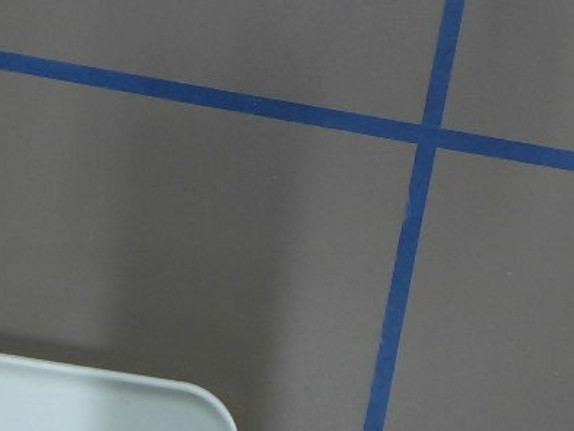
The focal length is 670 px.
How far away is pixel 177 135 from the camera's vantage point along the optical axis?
358 mm

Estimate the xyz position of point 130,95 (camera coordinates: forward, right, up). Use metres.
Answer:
(0.358, -0.084, 0.064)

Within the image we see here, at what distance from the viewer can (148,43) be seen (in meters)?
0.356

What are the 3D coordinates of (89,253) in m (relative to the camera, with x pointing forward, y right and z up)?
(0.364, -0.106, -0.020)

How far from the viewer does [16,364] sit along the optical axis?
0.366 meters

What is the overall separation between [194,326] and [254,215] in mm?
67

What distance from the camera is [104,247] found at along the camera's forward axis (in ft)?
1.193

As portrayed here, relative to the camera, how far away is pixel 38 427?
14.47 inches

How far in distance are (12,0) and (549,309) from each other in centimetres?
32.9

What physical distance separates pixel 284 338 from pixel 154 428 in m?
0.084

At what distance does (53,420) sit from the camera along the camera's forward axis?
367 mm

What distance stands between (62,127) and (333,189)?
0.150 meters

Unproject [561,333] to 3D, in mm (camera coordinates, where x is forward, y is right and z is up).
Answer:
(350, 142, -61)

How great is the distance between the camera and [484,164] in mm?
348

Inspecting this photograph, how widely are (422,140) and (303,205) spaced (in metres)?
0.071

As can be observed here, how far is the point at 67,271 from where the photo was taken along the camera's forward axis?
1.199 ft

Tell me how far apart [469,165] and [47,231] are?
0.227 m

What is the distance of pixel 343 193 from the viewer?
354 millimetres
